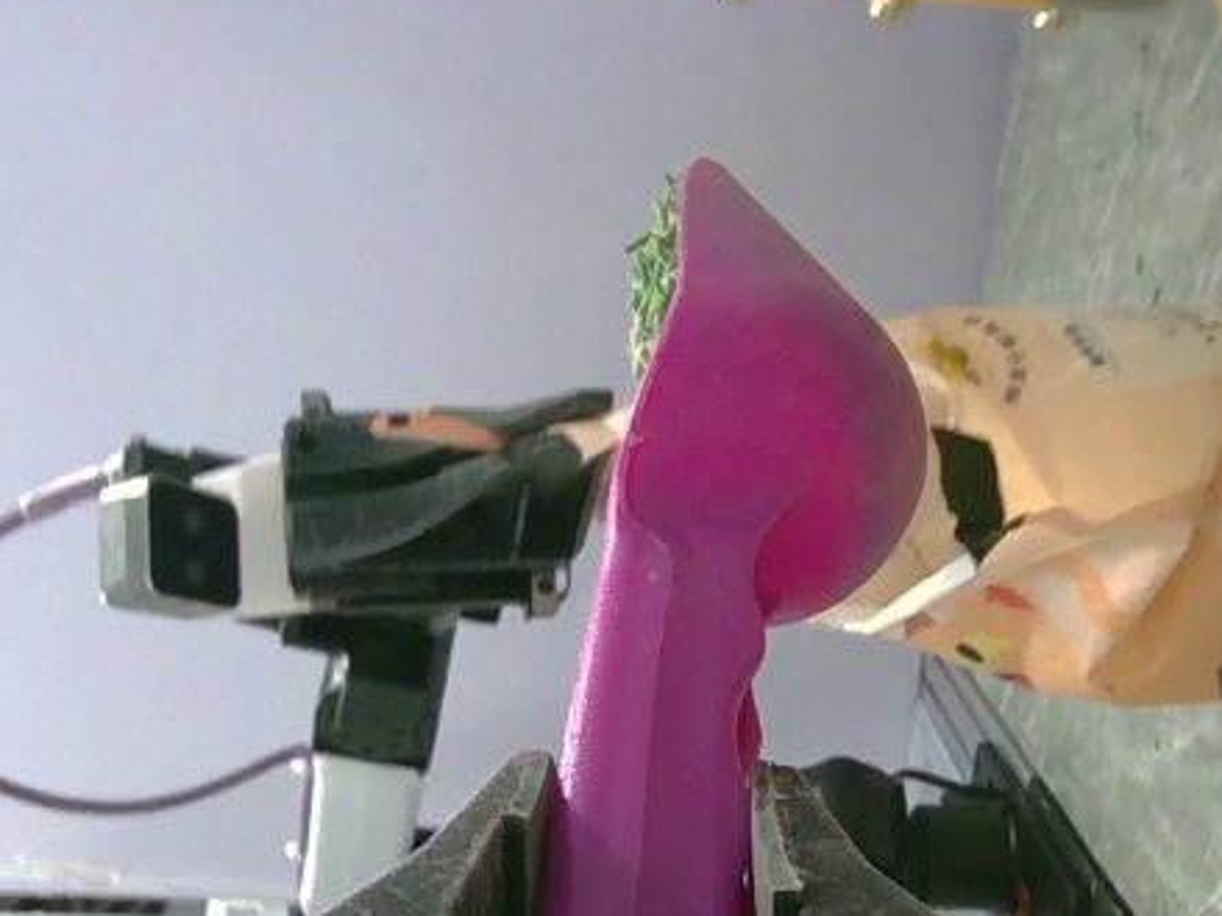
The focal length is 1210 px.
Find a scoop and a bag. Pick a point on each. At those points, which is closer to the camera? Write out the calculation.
Scoop: pixel (772, 452), depth ≈ 17.3 cm
Bag: pixel (1109, 569), depth ≈ 35.0 cm
Depths: 17.3 < 35.0
Closer: scoop
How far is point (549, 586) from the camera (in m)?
0.450
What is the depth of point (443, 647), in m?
0.546
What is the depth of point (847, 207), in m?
0.873
